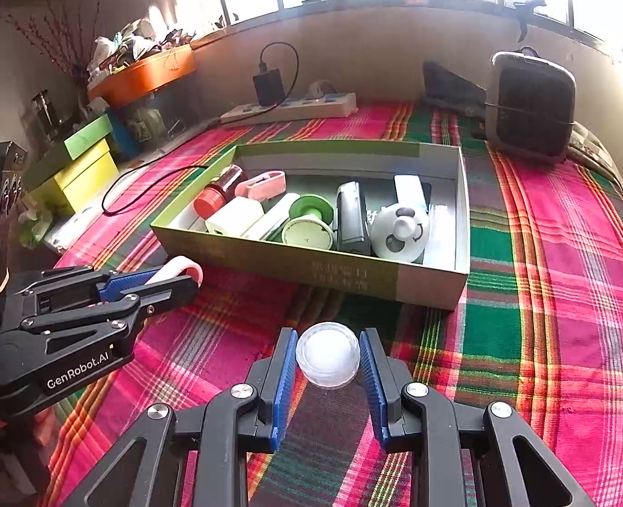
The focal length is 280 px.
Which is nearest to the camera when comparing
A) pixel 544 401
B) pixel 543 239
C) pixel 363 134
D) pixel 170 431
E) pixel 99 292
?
pixel 170 431

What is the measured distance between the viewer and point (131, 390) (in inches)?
5.72

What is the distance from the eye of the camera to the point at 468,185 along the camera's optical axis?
0.234 meters

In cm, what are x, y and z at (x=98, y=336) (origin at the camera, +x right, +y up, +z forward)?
(-8.9, -3.3, 8.9)

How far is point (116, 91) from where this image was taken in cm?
43.0

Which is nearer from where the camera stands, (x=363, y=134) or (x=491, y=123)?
(x=491, y=123)

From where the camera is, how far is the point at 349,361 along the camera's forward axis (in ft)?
0.350

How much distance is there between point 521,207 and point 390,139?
190 mm

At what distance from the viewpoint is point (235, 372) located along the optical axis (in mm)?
148

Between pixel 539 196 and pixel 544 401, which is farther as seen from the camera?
pixel 539 196

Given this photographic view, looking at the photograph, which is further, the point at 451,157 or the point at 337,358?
the point at 451,157

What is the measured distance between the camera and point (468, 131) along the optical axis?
0.329 metres

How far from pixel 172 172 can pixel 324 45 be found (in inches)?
14.21

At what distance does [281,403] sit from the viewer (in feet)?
0.248

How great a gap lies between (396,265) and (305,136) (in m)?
0.293

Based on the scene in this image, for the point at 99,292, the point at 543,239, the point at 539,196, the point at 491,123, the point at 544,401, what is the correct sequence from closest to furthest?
1. the point at 544,401
2. the point at 99,292
3. the point at 543,239
4. the point at 539,196
5. the point at 491,123

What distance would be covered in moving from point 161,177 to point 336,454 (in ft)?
1.403

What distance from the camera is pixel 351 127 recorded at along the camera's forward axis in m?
0.378

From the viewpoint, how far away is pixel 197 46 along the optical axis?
0.503 meters

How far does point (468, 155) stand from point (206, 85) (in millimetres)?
605

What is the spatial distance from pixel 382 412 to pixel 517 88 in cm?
34.2

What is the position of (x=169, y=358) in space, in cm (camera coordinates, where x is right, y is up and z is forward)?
(-9.6, -6.8, 16.1)

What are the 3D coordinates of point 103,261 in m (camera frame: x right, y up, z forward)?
(-0.244, -0.006, 0.263)
